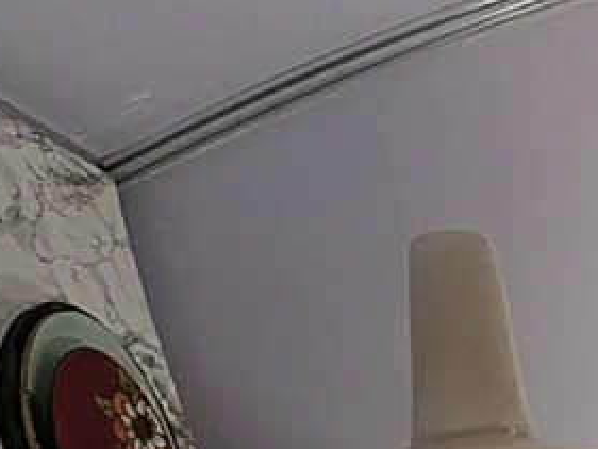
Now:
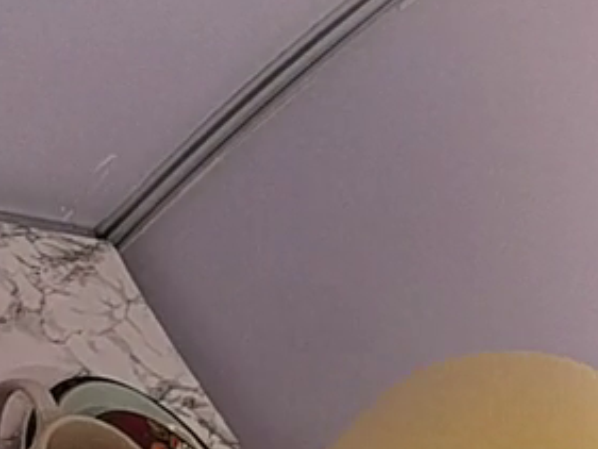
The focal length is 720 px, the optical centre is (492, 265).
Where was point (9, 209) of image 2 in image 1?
[30, 113]
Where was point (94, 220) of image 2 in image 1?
[102, 151]
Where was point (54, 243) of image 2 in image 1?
[63, 161]
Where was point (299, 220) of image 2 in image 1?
[305, 215]
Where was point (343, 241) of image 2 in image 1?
[343, 249]
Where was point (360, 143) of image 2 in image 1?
[387, 160]
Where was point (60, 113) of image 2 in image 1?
[116, 35]
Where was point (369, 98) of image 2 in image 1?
[408, 120]
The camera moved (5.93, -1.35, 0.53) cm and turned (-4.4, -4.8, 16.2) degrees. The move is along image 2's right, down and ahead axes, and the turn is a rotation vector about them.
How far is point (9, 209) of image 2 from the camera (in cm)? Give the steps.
Match in image 1: (30, 113)
Lens distortion: too large to triangulate
Estimated depth ≈ 62.8 cm
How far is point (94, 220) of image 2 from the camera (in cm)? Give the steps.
Match in image 1: (102, 151)
Lens distortion: too large to triangulate
Estimated depth ≈ 76.9 cm
